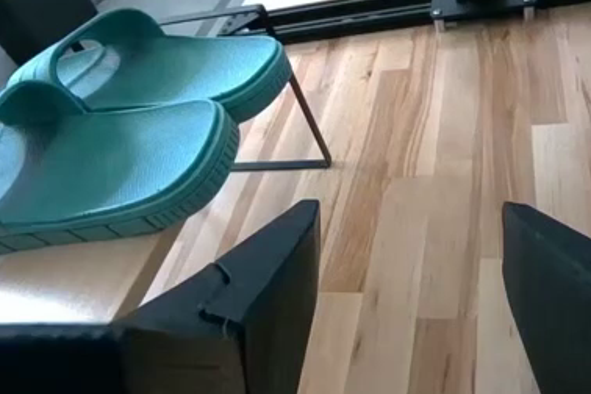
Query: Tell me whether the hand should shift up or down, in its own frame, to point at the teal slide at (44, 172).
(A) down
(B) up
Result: A
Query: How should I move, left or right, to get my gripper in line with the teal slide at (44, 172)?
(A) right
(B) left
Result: B
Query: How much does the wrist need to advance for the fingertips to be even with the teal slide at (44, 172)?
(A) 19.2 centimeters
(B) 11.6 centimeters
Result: A
